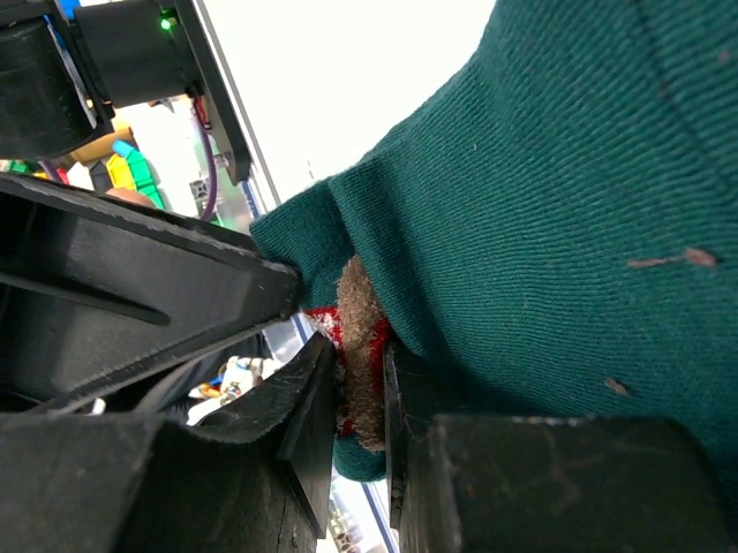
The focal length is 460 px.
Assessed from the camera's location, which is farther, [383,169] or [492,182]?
[383,169]

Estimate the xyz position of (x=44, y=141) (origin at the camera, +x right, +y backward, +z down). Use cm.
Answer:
(-20.3, -27.2, -8.1)

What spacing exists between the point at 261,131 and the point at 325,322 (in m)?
0.165

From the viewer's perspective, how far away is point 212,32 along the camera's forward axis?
0.269 m

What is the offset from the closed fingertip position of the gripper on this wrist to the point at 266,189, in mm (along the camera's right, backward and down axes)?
(-67, -143, -73)

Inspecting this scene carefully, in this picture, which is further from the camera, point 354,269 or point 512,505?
point 354,269

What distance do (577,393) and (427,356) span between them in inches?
1.57

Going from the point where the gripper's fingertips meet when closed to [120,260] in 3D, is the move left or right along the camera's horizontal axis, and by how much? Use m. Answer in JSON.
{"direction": "left", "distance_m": 0.061}

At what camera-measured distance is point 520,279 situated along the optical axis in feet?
0.284

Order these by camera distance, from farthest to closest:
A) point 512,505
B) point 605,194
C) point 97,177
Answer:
point 97,177
point 605,194
point 512,505

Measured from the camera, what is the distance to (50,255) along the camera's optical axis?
4.57 inches

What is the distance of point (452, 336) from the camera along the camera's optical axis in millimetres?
113

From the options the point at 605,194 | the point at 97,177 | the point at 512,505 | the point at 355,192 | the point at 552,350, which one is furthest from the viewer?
the point at 97,177

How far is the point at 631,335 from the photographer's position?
0.070m

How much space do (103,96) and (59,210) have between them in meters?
0.232

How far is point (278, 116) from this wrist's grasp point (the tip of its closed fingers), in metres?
0.114

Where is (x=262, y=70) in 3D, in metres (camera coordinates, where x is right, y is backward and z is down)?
(-0.052, -0.203, -0.092)

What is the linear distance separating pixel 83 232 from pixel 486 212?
0.329 ft

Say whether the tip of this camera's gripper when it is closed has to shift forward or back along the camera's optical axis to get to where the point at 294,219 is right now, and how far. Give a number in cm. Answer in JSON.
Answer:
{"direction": "back", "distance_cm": 3.0}

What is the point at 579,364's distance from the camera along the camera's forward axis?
8.2 centimetres

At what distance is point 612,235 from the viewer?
6.6 cm

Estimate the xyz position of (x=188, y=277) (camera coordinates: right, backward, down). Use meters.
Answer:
(-0.048, -0.114, 0.001)

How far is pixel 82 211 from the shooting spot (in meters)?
0.106

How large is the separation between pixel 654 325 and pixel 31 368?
14.3 centimetres

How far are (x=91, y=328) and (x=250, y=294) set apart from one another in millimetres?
44

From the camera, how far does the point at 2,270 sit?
0.356ft

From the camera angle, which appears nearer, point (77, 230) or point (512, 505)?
point (512, 505)
